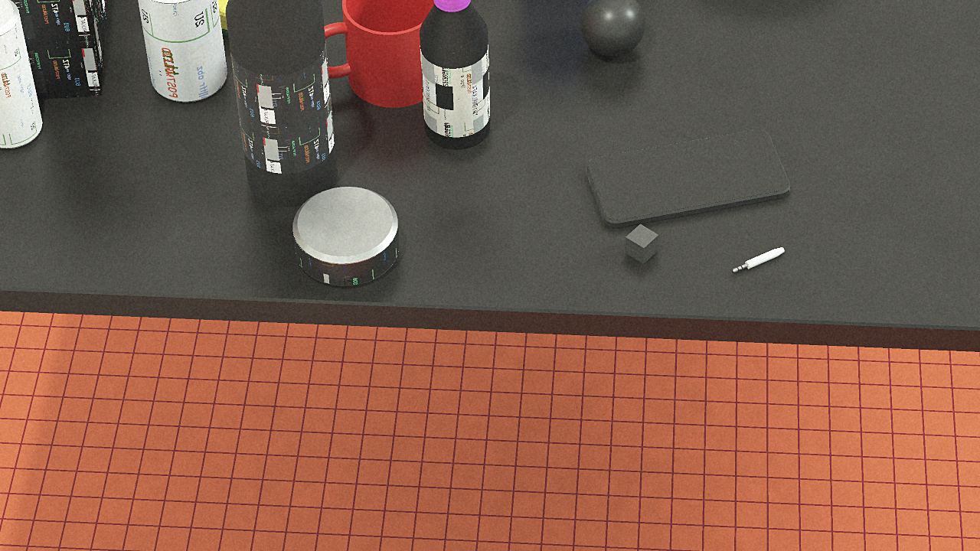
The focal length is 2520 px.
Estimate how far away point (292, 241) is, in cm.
206.2
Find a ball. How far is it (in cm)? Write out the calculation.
Position in the image: (612, 26)
Edges: (580, 28), (645, 28)
Apparent span = 645 − 580 = 65 px
Actual span ≈ 5.5 cm
Depth = focal length × actual span / apparent span = 2520 × 5.5 / 65 = 213.2 cm
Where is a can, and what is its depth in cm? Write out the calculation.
Position in the image: (346, 236)
Edges: (294, 241), (398, 231)
Apparent span = √((398 − 294)² + (241 − 231)²) = 104 px
Actual span ≈ 8.3 cm
Depth = focal length × actual span / apparent span = 2520 × 8.3 / 104 = 201.1 cm
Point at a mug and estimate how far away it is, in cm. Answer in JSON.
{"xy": [382, 50], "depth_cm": 211.5}
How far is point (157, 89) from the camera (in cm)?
217.4
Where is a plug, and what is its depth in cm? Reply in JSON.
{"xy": [759, 259], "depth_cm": 203.1}
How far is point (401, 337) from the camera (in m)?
2.859
